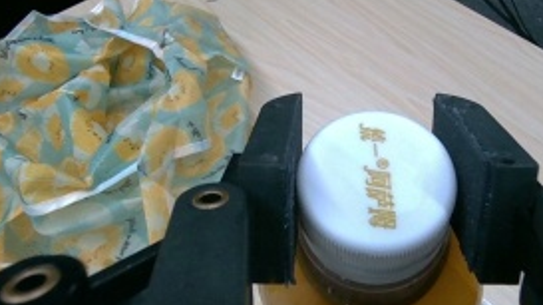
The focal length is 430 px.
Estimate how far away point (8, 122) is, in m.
0.36
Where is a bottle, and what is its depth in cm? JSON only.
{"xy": [386, 286], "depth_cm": 7.9}
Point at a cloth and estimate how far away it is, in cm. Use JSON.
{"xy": [94, 118], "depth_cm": 36.8}
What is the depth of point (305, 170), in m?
0.09
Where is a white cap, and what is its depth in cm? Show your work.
Pixel: (374, 172)
Opposite edges: (375, 112), (375, 284)
Size in the image = 284 - 112 = 172 px
True size ≈ 3.5 cm
Distance = focal length · true size / size in the image = 430 · 3.5 / 172 = 8.8 cm
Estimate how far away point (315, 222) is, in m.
0.08
